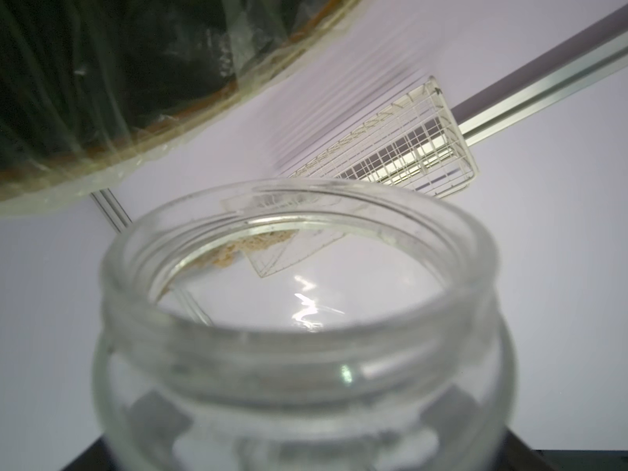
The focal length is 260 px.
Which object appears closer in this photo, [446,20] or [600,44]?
[600,44]

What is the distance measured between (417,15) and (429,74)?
6.8cm

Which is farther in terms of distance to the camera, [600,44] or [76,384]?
[76,384]

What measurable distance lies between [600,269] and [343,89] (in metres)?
0.406

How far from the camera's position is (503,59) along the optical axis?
31.6 centimetres

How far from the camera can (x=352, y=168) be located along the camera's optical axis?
0.414m

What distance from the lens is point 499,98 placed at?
32.2 cm

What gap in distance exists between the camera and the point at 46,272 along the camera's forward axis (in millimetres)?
488

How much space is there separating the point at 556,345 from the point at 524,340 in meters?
0.039

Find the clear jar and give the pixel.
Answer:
(296, 359)

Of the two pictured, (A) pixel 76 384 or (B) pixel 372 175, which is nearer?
(B) pixel 372 175

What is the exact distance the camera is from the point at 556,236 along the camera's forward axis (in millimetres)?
352

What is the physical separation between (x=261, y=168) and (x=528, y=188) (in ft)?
1.322

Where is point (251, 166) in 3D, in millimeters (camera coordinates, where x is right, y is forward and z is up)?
(-120, 498, 123)

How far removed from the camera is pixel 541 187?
1.104 feet

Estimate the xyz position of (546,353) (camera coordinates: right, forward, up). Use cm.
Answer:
(34.4, 41.0, -16.3)

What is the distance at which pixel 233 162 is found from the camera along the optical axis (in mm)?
506

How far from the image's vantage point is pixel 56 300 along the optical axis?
48.9 centimetres
